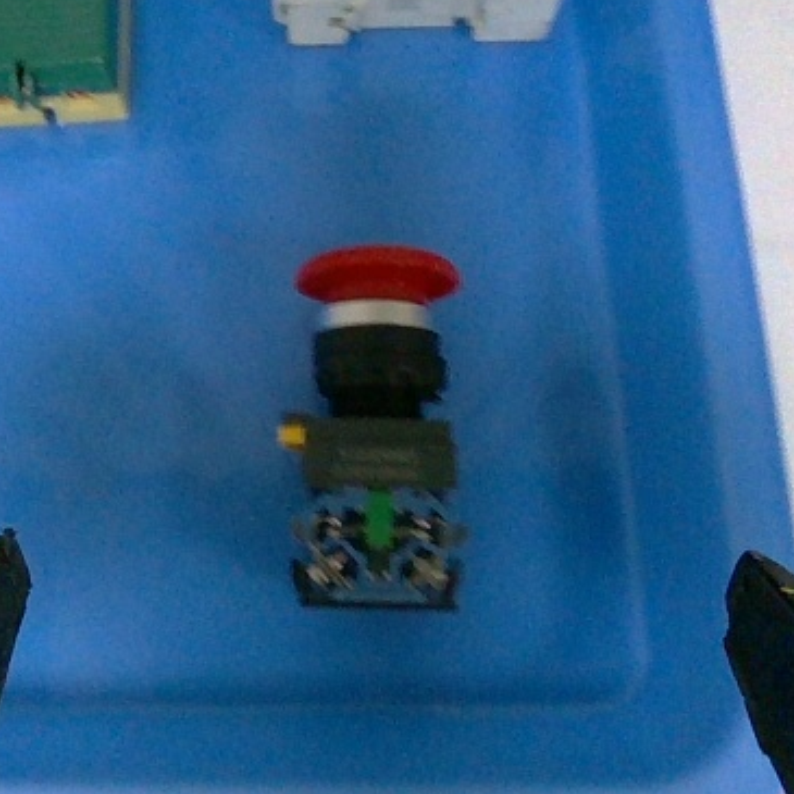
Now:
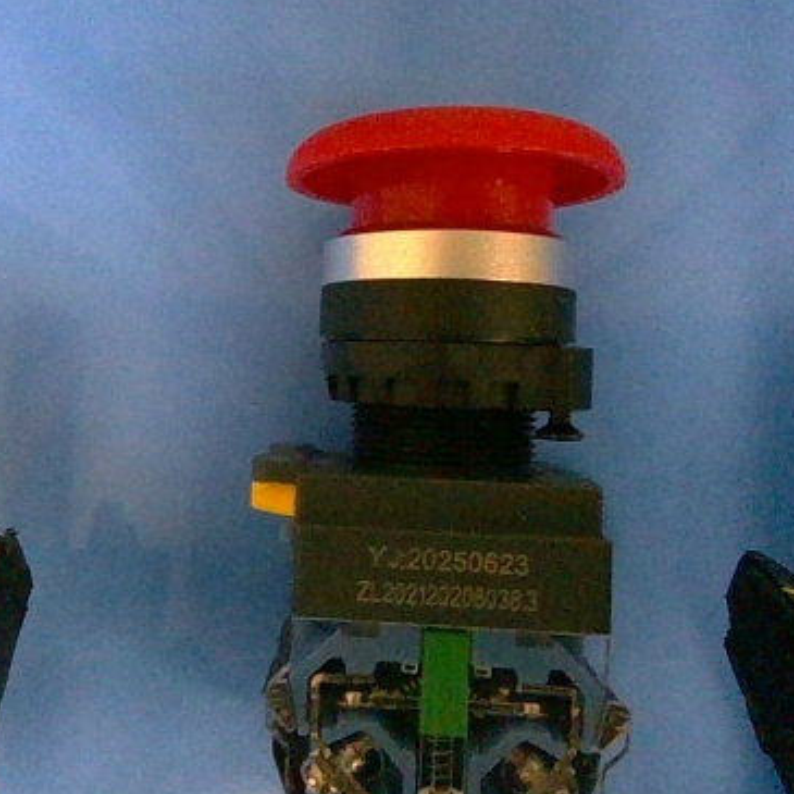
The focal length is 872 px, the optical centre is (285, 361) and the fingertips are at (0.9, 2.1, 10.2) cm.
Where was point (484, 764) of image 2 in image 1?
[399, 560]
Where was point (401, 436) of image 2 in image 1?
[354, 401]
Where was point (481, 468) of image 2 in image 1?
[395, 416]
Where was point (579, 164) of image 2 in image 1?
[436, 271]
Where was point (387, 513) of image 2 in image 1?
[348, 436]
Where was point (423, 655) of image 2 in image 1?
[367, 503]
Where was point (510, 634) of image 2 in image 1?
[409, 491]
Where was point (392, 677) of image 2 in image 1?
[353, 516]
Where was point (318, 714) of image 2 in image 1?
[318, 538]
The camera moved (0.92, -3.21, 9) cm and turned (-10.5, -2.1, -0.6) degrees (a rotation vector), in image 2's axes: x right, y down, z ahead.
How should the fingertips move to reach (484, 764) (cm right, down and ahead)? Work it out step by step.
In image 1: (399, 560)
Lens distortion: small
Corrected for the turn = (399, 560) rotated by (10.5, 2.1, 0.6) degrees = (427, 399)
Parallax in y = 399 - 764 = -365 px
Pixels from centre = 399 - 361 = 38 px
Depth = (focal length * move down - pixels from centre * move ahead) / parallax = (872 * (-3.21) - 38 * 9) / (-365) = (-2799.12 - 342) / (-365) = -3141.12 / (-365) = 8.6 cm
Right of the camera = (x - centre x) * depth / focal length = (484 - 285) * 8.6 / 872 = 2.0 cm
Down from the camera = (y - centre y) * depth / focal length = (764 - 361) * 8.6 / 872 = 4.0 cm
Offset = (right, down, depth) - fingertips = (2.0, 4.0, 8.6) - (0.9, 2.1, 10.2) = (1.1, 1.9, -1.6) cm
If I closed now, would that point be between the fingertips? yes
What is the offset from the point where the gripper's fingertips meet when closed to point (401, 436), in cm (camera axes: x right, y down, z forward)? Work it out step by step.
In image 1: (354, 401)
Lens distortion: small
Corrected for the turn = (354, 401) rotated by (10.5, 2.1, 0.6) degrees = (387, 241)
Parallax in y = 241 - 436 = -195 px
Pixels from centre = 241 - 361 = -120 px
Depth = (focal length * move down - pixels from centre * move ahead) / parallax = (872 * (-3.21) - (-120) * 9) / (-195) = (-2799.12 - (-1080)) / (-195) = -1719.12 / (-195) = 8.8 cm
Right of the camera = (x - centre x) * depth / focal length = (401 - 285) * 8.8 / 872 = 1.2 cm
Down from the camera = (y - centre y) * depth / focal length = (436 - 361) * 8.8 / 872 = 0.8 cm
Offset = (right, down, depth) - fingertips = (1.2, 0.8, 8.8) - (0.9, 2.1, 10.2) = (0.3, -1.3, -1.4) cm
If I closed now, would that point be between the fingertips? no
